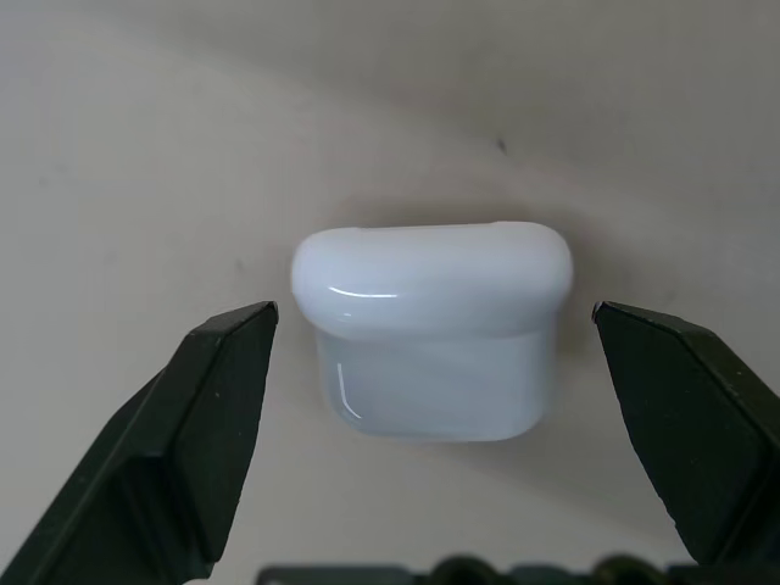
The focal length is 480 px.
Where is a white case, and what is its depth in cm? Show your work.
Position in the image: (433, 329)
Opposite edges: (316, 331), (555, 331)
Apparent size = 555 - 316 = 239 px
Physical size ~ 4.6 cm
Depth = focal length * physical size / apparent size = 480 * 4.6 / 239 = 9.2 cm
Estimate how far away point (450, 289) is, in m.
0.08
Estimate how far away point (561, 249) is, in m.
0.09
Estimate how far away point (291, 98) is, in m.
0.10
